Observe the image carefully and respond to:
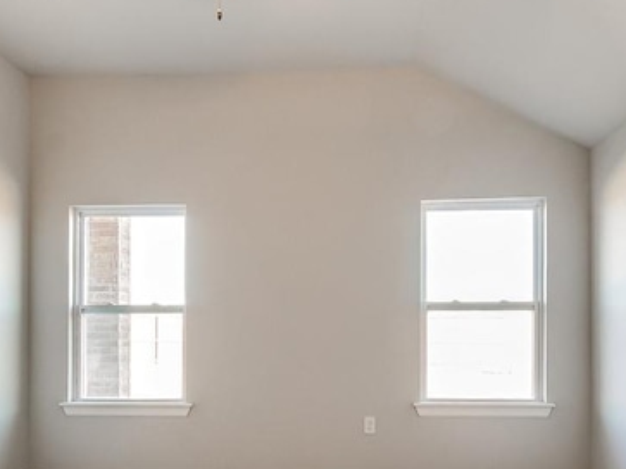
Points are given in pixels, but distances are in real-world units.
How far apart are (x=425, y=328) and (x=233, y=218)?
147 centimetres

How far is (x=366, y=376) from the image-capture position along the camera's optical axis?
3624 millimetres

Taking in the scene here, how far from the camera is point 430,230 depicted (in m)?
3.85

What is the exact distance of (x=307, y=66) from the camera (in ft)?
12.7

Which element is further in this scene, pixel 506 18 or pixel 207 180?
pixel 207 180

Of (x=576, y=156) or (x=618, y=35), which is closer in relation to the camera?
(x=618, y=35)

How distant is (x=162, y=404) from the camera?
11.8ft

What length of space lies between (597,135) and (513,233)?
29.9 inches

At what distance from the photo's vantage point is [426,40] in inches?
139

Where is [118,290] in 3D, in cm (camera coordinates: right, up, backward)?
(-136, -40, -385)

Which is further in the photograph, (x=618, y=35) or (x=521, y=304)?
(x=521, y=304)

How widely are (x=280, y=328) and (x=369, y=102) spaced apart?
1.62 meters

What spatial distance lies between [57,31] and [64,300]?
1.67 m

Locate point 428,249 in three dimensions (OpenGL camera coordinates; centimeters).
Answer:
(78, -11, -382)

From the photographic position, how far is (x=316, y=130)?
3872 millimetres

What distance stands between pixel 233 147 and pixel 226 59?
544 mm

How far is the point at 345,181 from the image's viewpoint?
382cm

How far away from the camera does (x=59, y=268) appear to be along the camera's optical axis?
3.78 metres

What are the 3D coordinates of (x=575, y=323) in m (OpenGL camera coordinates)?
(1.71, -0.59, -3.66)

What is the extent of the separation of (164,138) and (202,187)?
423 millimetres

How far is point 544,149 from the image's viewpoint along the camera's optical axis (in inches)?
150
